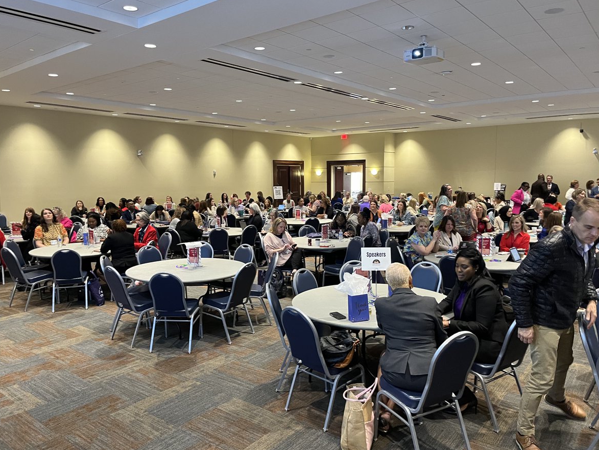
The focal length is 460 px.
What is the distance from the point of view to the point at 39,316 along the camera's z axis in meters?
6.48

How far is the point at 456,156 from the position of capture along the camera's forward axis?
19557mm

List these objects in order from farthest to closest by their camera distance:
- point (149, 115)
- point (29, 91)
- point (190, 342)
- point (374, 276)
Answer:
1. point (149, 115)
2. point (29, 91)
3. point (374, 276)
4. point (190, 342)

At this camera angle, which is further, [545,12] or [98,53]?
[98,53]

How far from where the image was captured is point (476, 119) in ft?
53.2

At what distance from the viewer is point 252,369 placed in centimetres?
470

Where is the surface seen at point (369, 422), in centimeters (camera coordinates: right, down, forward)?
(49, 138, 324)

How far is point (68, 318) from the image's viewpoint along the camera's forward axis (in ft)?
21.1

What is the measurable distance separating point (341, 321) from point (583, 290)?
5.55 feet

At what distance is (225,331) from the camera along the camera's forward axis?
5.50 m

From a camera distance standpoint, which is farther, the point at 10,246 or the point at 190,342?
the point at 10,246

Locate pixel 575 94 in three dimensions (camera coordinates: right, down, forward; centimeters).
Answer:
(673, -316, 1121)

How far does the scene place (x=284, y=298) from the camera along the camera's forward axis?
7265mm

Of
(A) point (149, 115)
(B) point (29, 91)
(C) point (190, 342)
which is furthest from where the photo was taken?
(A) point (149, 115)

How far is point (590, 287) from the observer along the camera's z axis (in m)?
3.29

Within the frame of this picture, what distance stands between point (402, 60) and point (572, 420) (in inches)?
239

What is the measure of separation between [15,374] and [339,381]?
3239 millimetres

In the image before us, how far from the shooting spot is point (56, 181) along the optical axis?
1368 cm

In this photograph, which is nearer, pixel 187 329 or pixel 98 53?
pixel 187 329

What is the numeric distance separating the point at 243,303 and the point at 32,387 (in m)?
2.31

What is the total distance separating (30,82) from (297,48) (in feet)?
18.8

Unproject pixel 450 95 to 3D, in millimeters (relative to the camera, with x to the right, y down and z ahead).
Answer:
(3770, -3227, 11523)

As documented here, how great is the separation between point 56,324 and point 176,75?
16.4 ft
